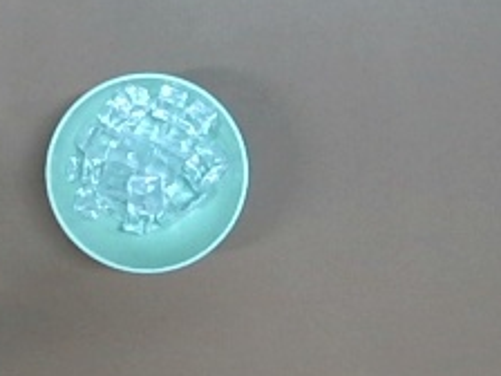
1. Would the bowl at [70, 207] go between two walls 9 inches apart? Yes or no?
Yes
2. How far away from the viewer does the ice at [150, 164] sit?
23.6 inches
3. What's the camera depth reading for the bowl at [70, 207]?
23.3 inches
